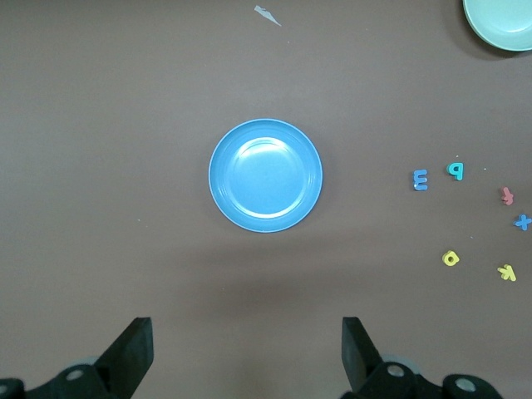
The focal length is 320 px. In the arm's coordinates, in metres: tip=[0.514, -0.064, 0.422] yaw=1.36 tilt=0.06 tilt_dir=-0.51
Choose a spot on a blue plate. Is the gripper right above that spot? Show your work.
Blue plate: pixel (264, 168)
Spot straight below the gripper: (267, 204)
Gap right in the picture ≈ -0.003 m
Gap up in the picture ≈ 0.065 m
Picture right, in the arm's axes = (cos(yaw), sin(yaw)) = (cos(1.36), sin(1.36)) = (0.209, 0.978)
Picture up, in the arm's axes = (-sin(yaw), cos(yaw)) = (-0.978, 0.209)
Move = gap right * picture right + gap up * picture up = -0.003 * (0.209, 0.978) + 0.065 * (-0.978, 0.209) = (-0.064, 0.011) m
New position = tip + move = (0.514, -0.064) + (-0.064, 0.011) = (0.450, -0.053) m
Distance to move = sqrt((-0.064)^2 + 0.011^2) = 0.065 m
Lined up (within 0.02 m)? 0.065 >= 0.02, so no
